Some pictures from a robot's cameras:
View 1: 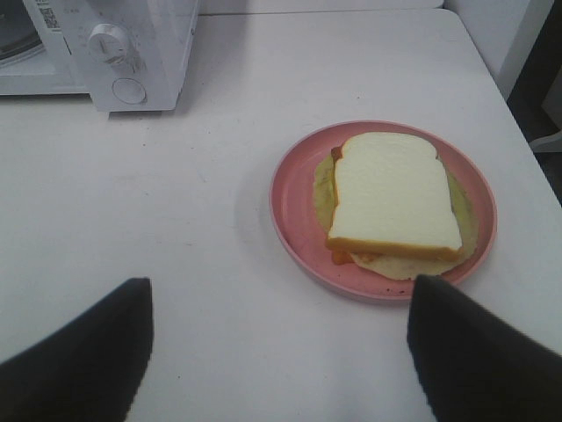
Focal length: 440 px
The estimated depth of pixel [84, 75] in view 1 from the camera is 0.480 m.
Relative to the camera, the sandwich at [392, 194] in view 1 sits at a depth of 0.385 m.
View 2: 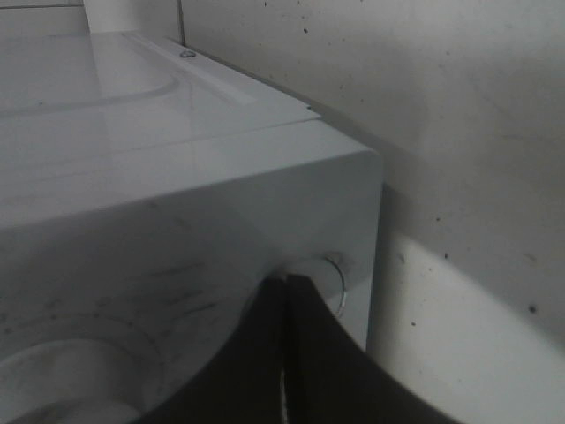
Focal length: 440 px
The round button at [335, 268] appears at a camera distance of 0.130 m.
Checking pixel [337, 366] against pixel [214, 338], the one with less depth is pixel [337, 366].
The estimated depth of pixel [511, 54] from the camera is 0.104 m.
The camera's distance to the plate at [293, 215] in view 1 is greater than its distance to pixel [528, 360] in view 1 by 0.348 m.
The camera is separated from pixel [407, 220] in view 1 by 0.369 m.
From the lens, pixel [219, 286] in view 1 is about 0.387 m away.
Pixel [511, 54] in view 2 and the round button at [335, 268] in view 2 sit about 0.071 m from each other.
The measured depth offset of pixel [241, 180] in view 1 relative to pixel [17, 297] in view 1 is 0.080 m.
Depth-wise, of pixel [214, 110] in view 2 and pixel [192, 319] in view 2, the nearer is pixel [192, 319] in view 2.
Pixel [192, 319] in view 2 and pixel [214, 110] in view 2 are 0.072 m apart.
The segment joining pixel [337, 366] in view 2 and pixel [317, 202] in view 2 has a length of 0.050 m.
